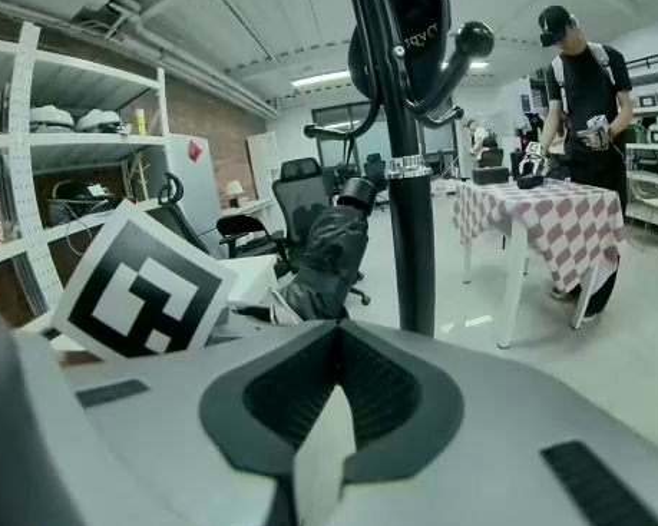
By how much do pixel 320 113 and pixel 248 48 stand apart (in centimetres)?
206.0

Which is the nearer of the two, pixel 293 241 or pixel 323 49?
pixel 293 241

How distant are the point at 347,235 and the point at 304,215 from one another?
1.640 m

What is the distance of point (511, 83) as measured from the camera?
298.4 centimetres

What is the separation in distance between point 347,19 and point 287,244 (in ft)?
9.383

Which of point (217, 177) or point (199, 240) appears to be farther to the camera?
point (217, 177)

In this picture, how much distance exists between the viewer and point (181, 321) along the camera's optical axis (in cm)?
8.6

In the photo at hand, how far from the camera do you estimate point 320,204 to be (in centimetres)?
177.1

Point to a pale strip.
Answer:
(316, 476)

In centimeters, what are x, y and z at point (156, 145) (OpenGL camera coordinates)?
(-125.3, 76.9, -117.2)

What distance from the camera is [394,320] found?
1390 millimetres

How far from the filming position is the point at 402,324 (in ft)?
0.974

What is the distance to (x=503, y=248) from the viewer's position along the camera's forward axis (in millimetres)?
1836

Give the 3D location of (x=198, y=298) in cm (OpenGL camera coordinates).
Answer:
(-5.8, -1.8, -9.0)

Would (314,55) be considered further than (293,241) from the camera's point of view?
Yes

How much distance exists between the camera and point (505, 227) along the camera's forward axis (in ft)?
2.642

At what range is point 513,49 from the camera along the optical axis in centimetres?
178.4

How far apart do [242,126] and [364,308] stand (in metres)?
3.908
